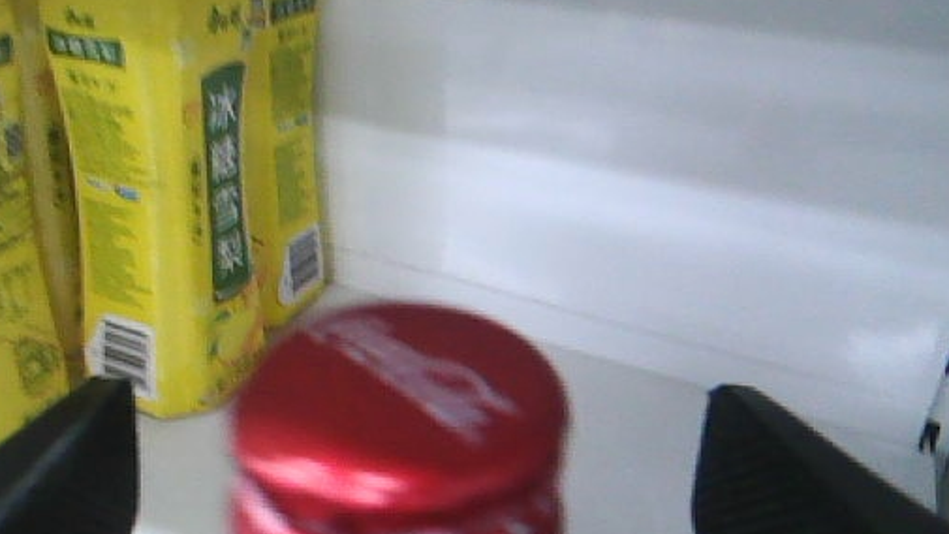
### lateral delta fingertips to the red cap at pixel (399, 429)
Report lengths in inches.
left: 0.1

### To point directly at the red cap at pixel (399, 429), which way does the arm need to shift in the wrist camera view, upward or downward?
up

